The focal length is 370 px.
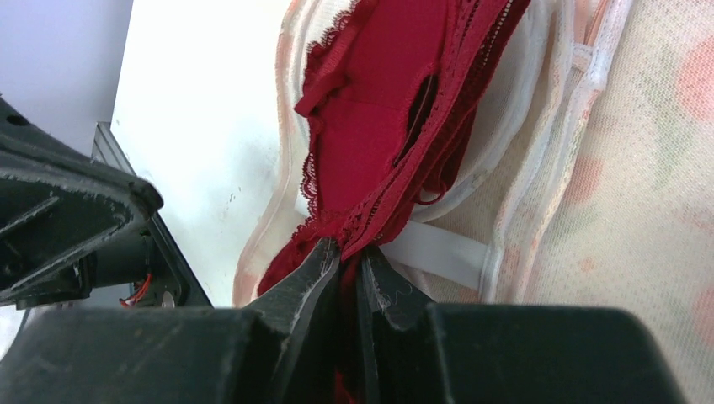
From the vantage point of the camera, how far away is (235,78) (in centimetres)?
32.7

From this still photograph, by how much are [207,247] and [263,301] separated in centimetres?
31.0

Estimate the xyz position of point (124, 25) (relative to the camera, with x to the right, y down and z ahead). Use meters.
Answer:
(-0.344, -0.263, 0.540)

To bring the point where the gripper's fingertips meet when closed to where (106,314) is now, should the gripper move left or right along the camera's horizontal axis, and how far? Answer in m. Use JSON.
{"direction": "left", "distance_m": 0.020}

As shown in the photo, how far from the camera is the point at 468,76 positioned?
11.6 centimetres

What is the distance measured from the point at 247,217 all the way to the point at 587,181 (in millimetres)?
251

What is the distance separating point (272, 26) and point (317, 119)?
0.14 meters

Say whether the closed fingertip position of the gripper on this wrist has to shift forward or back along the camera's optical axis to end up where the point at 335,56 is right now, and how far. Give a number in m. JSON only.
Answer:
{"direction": "forward", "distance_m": 0.044}

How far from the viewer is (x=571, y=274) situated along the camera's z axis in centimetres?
15.3

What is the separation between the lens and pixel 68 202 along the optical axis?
0.14m

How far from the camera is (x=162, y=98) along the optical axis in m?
0.44

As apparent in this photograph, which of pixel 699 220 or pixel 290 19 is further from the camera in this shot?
pixel 290 19

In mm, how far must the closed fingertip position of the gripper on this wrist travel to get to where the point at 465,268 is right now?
60

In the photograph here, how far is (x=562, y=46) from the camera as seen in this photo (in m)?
0.14

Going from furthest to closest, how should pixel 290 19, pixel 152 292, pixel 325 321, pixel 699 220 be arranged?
1. pixel 152 292
2. pixel 290 19
3. pixel 699 220
4. pixel 325 321

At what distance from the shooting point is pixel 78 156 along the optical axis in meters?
0.15

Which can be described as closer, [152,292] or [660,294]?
[660,294]

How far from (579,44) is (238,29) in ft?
0.91

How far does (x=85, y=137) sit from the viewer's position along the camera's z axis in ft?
1.96

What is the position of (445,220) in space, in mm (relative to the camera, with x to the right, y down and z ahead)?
(44, 9, 178)

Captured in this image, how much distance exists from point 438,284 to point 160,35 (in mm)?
450

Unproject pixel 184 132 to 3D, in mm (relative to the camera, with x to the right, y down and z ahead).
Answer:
(-185, -75, 398)

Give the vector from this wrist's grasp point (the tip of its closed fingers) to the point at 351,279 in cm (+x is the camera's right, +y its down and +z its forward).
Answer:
(0.2, 0.5, -4.0)

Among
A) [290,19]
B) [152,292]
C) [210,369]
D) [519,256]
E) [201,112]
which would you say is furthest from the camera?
[152,292]

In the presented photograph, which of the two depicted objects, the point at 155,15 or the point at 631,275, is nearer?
the point at 631,275

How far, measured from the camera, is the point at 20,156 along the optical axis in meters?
0.15

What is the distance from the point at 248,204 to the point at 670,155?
0.907 ft
